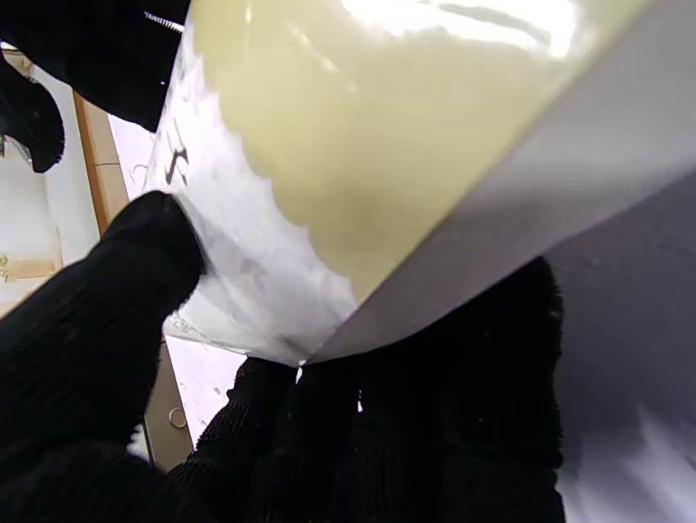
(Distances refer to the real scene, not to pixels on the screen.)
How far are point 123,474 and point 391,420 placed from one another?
0.168 feet

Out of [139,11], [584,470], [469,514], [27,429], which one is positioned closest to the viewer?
[27,429]

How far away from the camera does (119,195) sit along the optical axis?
74.8 centimetres

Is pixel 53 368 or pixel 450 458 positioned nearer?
pixel 53 368

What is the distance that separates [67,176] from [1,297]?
27.5 cm

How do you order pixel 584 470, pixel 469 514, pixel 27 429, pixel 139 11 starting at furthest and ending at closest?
pixel 139 11 > pixel 584 470 > pixel 469 514 > pixel 27 429

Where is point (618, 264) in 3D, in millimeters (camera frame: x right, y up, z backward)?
(49, -1, -90)

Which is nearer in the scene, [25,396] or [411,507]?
[25,396]

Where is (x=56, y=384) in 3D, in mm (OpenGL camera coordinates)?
(-39, -16, -54)

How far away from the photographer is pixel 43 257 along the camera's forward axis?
626 mm

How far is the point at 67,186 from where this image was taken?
730 mm

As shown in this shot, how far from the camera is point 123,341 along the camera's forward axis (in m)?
0.064

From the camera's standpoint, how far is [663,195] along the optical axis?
0.275 feet

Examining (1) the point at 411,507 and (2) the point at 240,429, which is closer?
(1) the point at 411,507

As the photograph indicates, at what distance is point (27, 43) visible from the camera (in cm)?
15.7

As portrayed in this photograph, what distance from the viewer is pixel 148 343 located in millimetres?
68

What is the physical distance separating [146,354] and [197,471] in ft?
0.127

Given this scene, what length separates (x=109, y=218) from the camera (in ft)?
2.337

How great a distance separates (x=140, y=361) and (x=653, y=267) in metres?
0.088

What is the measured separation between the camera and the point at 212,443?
0.097m

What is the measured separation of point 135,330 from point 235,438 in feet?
0.141

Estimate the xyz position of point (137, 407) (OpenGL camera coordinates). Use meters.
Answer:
(-0.031, -0.022, -0.063)

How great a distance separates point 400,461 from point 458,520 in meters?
0.013
